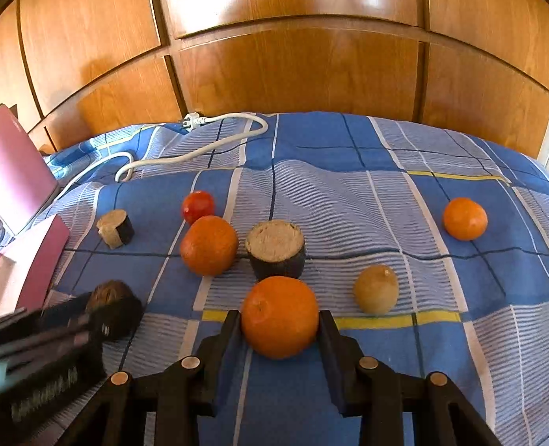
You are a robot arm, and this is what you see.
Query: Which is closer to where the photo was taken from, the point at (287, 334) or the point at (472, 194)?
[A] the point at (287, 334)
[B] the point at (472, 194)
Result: [A] the point at (287, 334)
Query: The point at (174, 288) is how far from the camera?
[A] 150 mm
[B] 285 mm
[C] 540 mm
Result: [A] 150 mm
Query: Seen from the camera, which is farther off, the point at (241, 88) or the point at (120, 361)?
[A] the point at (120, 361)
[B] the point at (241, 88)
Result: [B] the point at (241, 88)
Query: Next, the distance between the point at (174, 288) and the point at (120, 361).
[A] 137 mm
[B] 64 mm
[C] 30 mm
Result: [B] 64 mm
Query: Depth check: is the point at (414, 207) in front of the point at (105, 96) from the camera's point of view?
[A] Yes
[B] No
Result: [A] Yes
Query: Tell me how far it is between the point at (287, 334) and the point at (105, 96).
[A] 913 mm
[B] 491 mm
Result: [B] 491 mm
